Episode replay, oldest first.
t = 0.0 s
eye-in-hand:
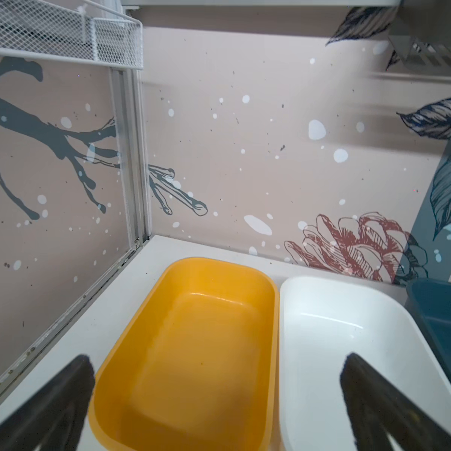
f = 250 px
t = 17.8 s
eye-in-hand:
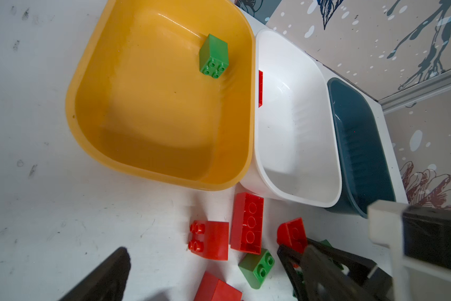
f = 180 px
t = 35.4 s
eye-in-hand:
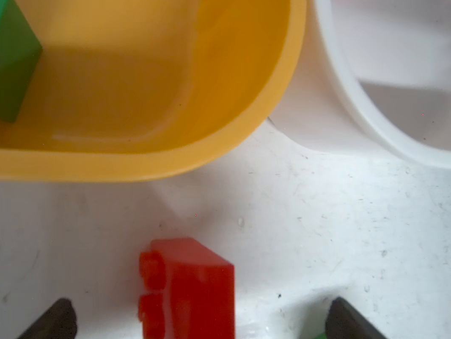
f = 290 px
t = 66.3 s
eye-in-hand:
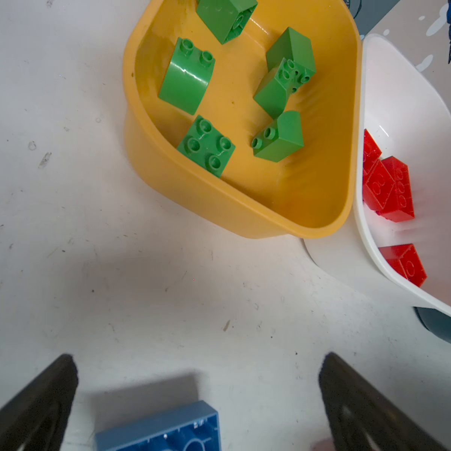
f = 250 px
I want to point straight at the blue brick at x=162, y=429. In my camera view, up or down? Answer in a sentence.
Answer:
Aiming the end effector at the blue brick at x=162, y=429 requires, in the camera image, a move down.
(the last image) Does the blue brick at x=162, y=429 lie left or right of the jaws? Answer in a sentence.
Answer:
With the gripper as reference, the blue brick at x=162, y=429 sits to the left.
